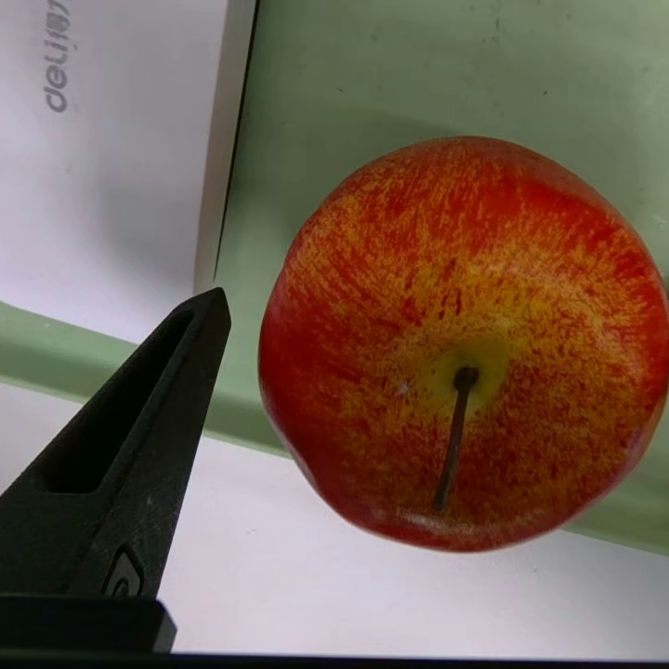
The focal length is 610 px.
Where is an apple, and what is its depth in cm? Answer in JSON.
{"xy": [467, 331], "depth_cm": 9.2}
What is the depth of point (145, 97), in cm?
11.8
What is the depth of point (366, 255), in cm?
9.1
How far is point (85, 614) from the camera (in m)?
0.056
